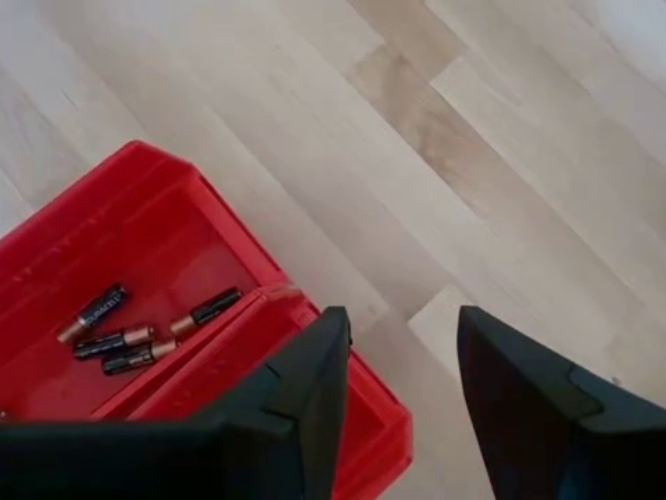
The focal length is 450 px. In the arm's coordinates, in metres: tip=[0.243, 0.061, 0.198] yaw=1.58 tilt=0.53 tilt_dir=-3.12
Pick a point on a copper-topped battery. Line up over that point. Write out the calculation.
Copper-topped battery: at (203, 310)
Going straight down, the gripper lands at: (382, 326)
Error right in the image ≈ -0.119 m
Error up in the image ≈ 0.010 m
Image right, in the arm's axes = (cos(yaw), sin(yaw)) = (cos(1.58), sin(1.58)) = (-0.009, 1.000)
Image up, in the arm's axes = (-sin(yaw), cos(yaw)) = (-1.000, -0.009)
Move = error right · image right + error up · image up = -0.119 · (-0.009, 1.000) + 0.010 · (-1.000, -0.009) = (-0.009, -0.119) m
Target = tip + move = (0.243, 0.061) + (-0.009, -0.119) = (0.234, -0.058) m
Length of the move = √((-0.009)² + (-0.119)²) = 0.119 m
Lined up to begin with (within 0.02 m)? 0.119 ≥ 0.02, so no
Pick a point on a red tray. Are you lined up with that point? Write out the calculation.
Red tray: at (140, 228)
Going straight down, the gripper lands at: (382, 326)
Error right in the image ≈ -0.152 m
Error up in the image ≈ 0.060 m
Image right, in the arm's axes = (cos(yaw), sin(yaw)) = (cos(1.58), sin(1.58)) = (-0.009, 1.000)
Image up, in the arm's axes = (-sin(yaw), cos(yaw)) = (-1.000, -0.009)
Move = error right · image right + error up · image up = -0.152 · (-0.009, 1.000) + 0.060 · (-1.000, -0.009) = (-0.059, -0.153) m
Target = tip + move = (0.243, 0.061) + (-0.059, -0.153) = (0.184, -0.092) m
Length of the move = √((-0.059)² + (-0.153)²) = 0.164 m
Lined up (within 0.02 m)? 0.164 ≥ 0.02, so no
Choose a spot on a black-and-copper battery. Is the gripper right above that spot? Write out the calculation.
Black-and-copper battery: at (128, 338)
Going straight down, the gripper lands at: (382, 326)
Error right in the image ≈ -0.166 m
Error up in the image ≈ -0.007 m
Image right, in the arm's axes = (cos(yaw), sin(yaw)) = (cos(1.58), sin(1.58)) = (-0.009, 1.000)
Image up, in the arm's axes = (-sin(yaw), cos(yaw)) = (-1.000, -0.009)
Move = error right · image right + error up · image up = -0.166 · (-0.009, 1.000) + (-0.007) · (-1.000, -0.009) = (0.008, -0.166) m
Target = tip + move = (0.243, 0.061) + (0.008, -0.166) = (0.251, -0.105) m
Length of the move = √(0.008² + (-0.166)²) = 0.166 m
Lined up (within 0.02 m)? 0.166 ≥ 0.02, so no
